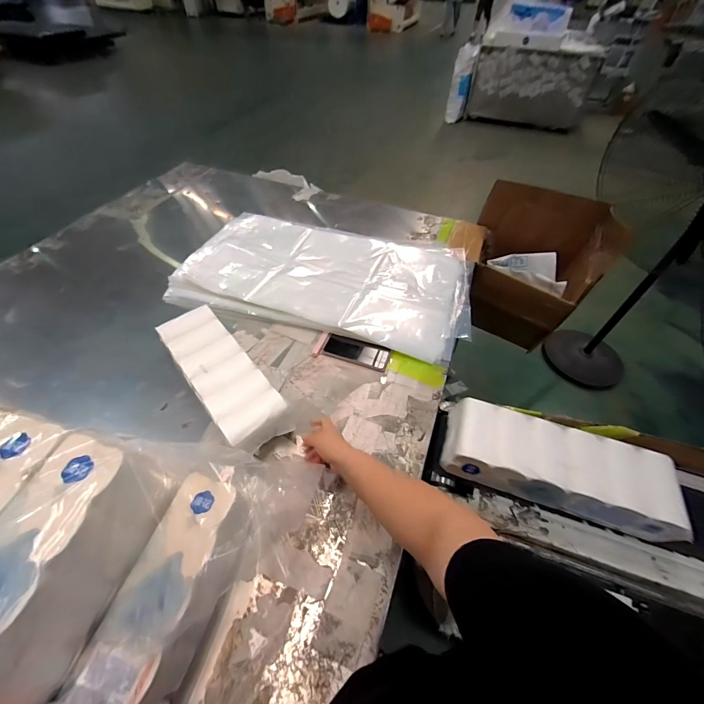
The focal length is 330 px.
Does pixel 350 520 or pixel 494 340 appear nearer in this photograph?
pixel 350 520

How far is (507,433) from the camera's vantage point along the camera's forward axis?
0.620 meters

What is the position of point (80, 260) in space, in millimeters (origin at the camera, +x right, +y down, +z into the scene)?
(-863, -293, 1065)

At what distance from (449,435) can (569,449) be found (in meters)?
0.208

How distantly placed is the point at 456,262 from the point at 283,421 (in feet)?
2.518

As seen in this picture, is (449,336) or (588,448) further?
(449,336)

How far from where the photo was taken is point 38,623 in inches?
13.39

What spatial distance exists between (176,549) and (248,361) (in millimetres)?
363

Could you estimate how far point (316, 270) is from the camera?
104.4 cm

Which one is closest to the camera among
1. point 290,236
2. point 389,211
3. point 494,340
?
point 290,236

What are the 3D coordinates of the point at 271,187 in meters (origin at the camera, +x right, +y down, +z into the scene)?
(-0.347, -0.706, 1.438)

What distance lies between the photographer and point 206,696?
460 mm

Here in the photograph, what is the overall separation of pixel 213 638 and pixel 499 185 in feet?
4.526

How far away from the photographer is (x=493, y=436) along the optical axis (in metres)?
0.619

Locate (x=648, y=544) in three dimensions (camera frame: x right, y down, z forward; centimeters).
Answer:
(53.3, 34.6, 60.3)

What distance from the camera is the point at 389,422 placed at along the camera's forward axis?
0.737 metres

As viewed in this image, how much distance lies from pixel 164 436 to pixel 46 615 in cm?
36.9

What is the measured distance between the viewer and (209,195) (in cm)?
135.5

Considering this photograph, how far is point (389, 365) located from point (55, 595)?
67.1cm

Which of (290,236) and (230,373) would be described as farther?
(290,236)

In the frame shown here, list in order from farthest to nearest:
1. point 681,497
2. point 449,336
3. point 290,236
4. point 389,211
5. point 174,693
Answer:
point 389,211, point 290,236, point 449,336, point 681,497, point 174,693

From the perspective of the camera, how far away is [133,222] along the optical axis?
129.8cm

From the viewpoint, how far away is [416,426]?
0.739 metres
